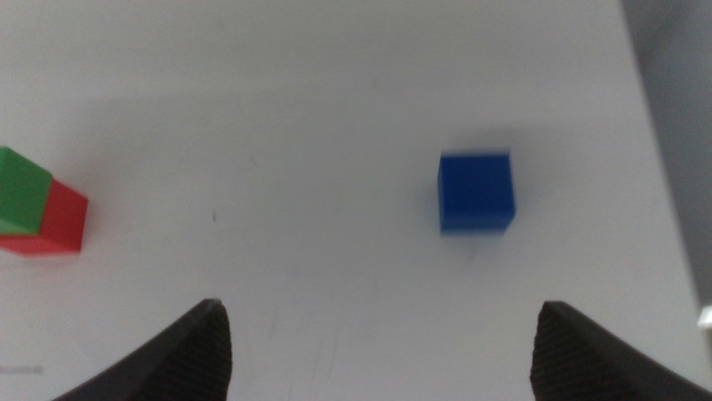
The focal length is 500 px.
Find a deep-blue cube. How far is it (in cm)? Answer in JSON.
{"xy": [475, 191], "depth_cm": 36.3}
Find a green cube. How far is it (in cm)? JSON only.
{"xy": [26, 178], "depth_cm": 36.4}
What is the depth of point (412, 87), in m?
0.461
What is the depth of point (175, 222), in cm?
43.4
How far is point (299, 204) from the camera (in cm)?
42.9
